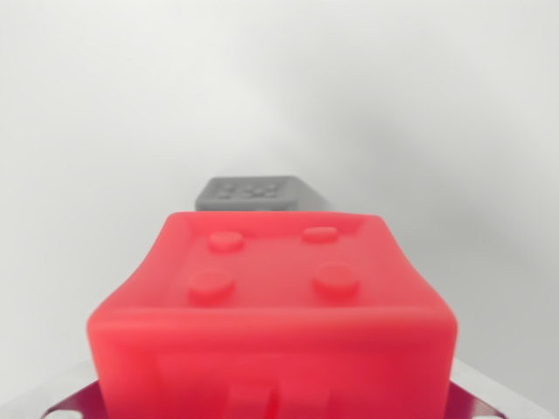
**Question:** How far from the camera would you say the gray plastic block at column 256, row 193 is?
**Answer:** 250 millimeters

